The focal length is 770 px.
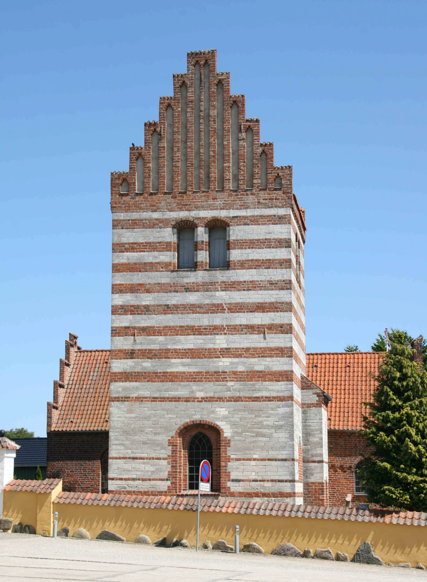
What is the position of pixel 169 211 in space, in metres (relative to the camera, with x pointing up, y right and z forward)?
(2.44, -1.36, 23.58)

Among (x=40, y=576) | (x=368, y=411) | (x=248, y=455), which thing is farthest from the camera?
(x=368, y=411)

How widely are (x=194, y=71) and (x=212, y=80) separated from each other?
70 centimetres

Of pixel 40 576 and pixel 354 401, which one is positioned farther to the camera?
pixel 354 401

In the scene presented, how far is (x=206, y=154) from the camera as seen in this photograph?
78.5 ft

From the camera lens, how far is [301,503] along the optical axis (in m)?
22.7

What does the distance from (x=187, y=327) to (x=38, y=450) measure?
27.0 m

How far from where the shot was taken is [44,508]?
65.6 ft

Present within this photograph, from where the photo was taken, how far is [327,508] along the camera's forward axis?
18125 millimetres

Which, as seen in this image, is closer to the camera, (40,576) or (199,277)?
(40,576)

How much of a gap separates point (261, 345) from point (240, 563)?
23.6 ft

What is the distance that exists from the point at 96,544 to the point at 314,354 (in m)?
15.7

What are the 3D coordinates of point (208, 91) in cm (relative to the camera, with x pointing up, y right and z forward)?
(628, -15, 2409)

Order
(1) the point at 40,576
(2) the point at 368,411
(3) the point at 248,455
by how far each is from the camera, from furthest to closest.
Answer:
(2) the point at 368,411 → (3) the point at 248,455 → (1) the point at 40,576

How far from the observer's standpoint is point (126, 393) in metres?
22.8

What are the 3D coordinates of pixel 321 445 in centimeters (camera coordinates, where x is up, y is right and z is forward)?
(-479, 335, 2381)

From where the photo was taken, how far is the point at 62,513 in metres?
19.9

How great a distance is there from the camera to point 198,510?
59.8 feet

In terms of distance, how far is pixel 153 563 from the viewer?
53.2 feet

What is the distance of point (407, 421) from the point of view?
2325 centimetres

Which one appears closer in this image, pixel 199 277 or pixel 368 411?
pixel 199 277

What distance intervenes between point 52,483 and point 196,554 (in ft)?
15.5

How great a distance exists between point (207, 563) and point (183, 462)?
19.0 feet
